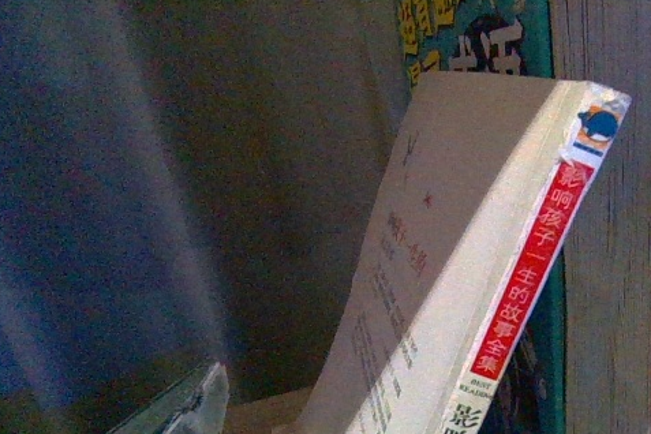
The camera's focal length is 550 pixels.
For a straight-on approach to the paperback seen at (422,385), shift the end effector zero centimetres to the left and two centimetres down.
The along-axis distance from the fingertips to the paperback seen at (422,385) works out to two centimetres.
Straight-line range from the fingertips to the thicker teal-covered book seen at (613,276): eight centimetres.
